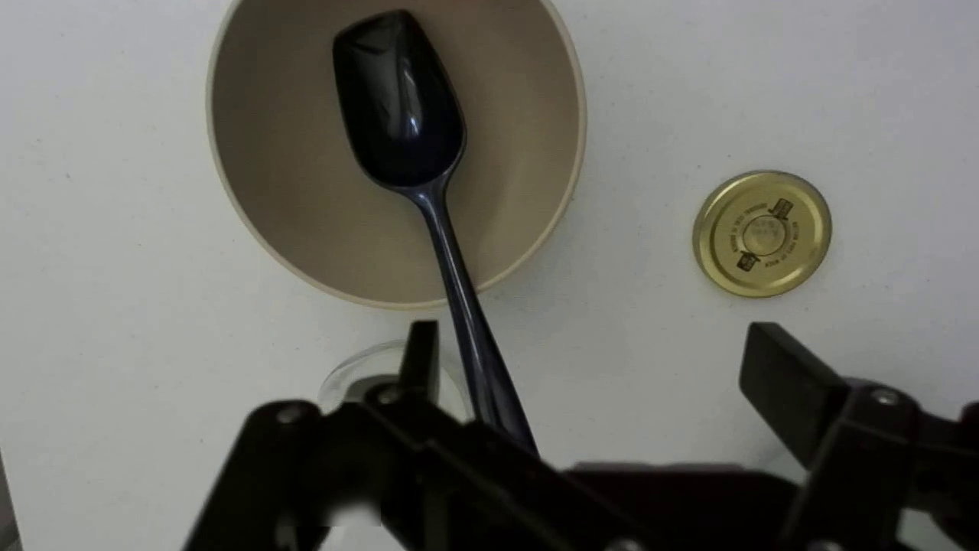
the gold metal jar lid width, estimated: 2.7 inches.
